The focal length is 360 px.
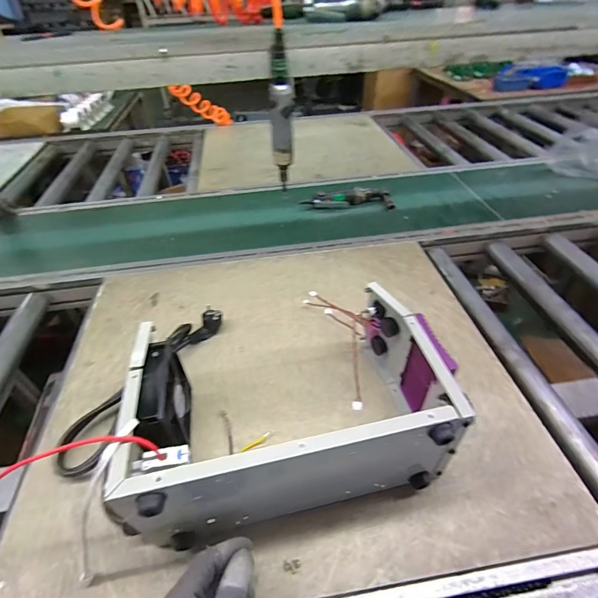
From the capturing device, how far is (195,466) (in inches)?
12.92

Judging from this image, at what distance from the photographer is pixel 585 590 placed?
1.216ft

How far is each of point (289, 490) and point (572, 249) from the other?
2.750ft

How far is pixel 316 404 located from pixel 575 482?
0.336 metres

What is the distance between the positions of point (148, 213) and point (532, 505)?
105.7cm

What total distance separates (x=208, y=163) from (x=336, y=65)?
74.5cm

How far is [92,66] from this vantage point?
56.0cm

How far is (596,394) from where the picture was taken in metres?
0.804

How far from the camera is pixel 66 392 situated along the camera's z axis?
567mm

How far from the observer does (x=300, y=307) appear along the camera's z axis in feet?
2.259

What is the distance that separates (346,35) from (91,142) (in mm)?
1282

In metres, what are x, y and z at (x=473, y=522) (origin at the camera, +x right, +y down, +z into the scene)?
(0.203, 0.260, 0.418)

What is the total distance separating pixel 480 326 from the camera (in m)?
0.677

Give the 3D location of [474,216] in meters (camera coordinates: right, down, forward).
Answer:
(0.458, -0.216, 0.939)

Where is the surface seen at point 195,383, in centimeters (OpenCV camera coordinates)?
(-16.3, 13.3, 56.5)

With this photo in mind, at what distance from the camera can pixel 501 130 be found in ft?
5.224

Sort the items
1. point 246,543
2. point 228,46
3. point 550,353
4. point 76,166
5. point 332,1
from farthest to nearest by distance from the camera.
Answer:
1. point 76,166
2. point 550,353
3. point 332,1
4. point 228,46
5. point 246,543

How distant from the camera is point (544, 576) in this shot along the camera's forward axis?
0.381 meters

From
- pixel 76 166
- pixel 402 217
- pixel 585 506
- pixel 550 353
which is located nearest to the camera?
pixel 585 506

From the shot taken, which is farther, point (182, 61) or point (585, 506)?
point (182, 61)

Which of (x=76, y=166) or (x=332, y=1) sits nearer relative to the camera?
(x=332, y=1)

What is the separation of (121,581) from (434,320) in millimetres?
575

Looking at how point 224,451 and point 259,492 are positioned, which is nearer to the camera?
point 259,492
